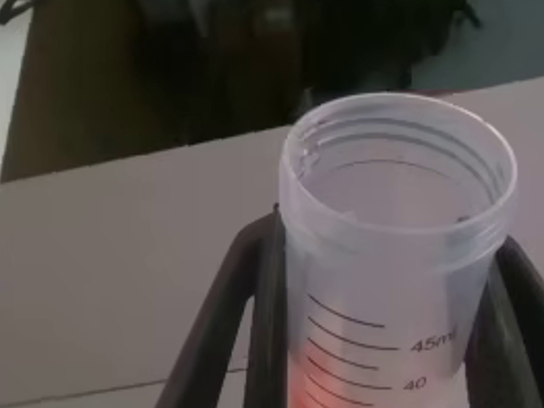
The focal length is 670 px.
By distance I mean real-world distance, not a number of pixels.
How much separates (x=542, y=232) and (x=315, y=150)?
107.2cm

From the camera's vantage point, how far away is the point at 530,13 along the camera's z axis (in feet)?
13.269

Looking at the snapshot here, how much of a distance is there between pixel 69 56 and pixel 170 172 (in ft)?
4.946

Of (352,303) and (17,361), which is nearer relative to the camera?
(352,303)

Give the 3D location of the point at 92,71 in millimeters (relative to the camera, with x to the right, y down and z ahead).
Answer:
(-676, -494, 2651)

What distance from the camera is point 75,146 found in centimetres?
236.0

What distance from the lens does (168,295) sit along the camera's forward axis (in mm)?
1157

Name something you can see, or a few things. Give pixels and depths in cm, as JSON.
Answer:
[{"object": "tube", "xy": [381, 367], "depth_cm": 10.9}]

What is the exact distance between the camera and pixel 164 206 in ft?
3.828

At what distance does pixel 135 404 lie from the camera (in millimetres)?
1133

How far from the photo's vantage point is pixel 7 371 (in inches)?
46.82

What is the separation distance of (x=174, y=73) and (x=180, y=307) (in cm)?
238.2

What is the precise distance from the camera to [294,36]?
11.249 feet

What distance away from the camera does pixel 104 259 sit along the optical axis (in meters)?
1.175

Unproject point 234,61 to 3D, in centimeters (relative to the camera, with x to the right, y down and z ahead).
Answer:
(-17.6, -69.3, 340.3)

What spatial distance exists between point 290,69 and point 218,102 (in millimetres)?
404

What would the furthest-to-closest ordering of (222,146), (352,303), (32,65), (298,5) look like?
1. (298,5)
2. (32,65)
3. (222,146)
4. (352,303)

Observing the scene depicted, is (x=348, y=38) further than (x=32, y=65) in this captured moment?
Yes
